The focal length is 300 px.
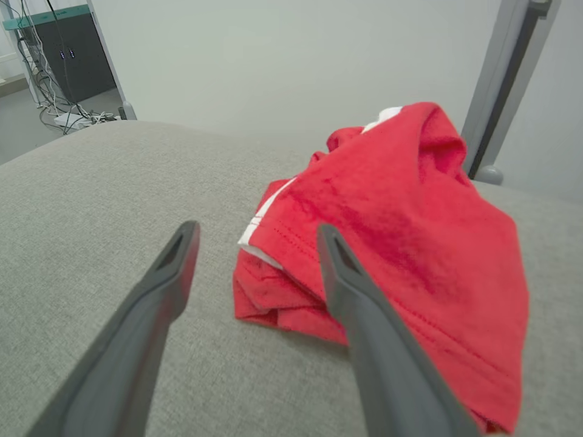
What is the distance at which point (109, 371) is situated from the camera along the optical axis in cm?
5.5

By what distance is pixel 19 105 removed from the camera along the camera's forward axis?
1.661 metres

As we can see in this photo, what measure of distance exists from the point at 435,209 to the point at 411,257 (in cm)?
2.8

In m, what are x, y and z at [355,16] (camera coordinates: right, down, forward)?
(0.108, -0.342, 0.508)

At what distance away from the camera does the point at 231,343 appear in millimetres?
166

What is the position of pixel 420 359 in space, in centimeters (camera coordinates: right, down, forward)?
(2.7, 3.0, 6.6)

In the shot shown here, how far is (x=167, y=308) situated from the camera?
0.074 meters

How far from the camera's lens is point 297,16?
0.546m

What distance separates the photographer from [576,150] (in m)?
0.477

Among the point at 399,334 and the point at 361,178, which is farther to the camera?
the point at 361,178

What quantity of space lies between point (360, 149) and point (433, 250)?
0.200 ft

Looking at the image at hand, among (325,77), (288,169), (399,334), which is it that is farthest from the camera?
(325,77)

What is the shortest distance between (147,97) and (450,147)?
3.159 ft

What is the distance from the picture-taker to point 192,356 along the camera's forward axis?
0.524ft

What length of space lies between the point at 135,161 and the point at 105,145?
0.301 feet

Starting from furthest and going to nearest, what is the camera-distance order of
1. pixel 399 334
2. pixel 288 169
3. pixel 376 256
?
pixel 288 169 > pixel 376 256 > pixel 399 334

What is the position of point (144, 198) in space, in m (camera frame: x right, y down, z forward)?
(-0.145, -0.020, 0.280)

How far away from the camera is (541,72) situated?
17.51 inches

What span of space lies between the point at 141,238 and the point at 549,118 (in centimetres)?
58.6

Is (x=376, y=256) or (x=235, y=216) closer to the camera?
(x=376, y=256)

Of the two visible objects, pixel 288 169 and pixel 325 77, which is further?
pixel 325 77

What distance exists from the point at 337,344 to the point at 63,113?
6.324 ft

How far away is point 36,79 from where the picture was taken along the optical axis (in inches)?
55.70
